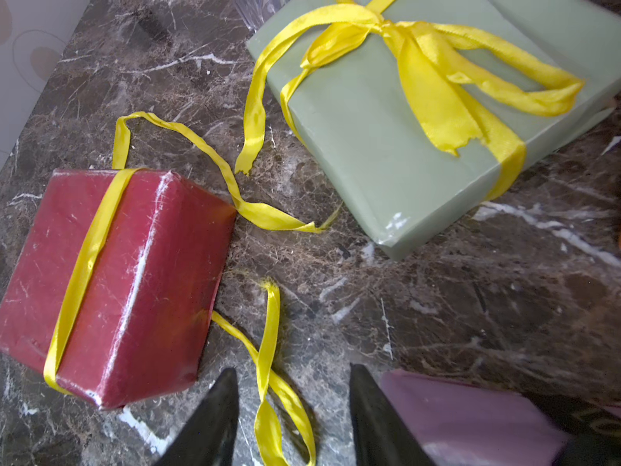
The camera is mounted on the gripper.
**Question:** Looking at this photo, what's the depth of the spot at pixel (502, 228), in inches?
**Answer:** About 6.7 inches.

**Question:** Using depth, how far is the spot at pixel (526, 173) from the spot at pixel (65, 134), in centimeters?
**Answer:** About 52.7 centimeters.

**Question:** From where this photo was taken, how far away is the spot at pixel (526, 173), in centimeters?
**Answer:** About 17.4 centimeters.

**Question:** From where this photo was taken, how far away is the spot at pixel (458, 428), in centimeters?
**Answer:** About 9.6 centimeters.

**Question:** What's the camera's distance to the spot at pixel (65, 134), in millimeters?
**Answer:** About 349 millimeters.

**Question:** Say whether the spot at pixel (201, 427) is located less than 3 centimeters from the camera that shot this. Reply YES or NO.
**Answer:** NO.

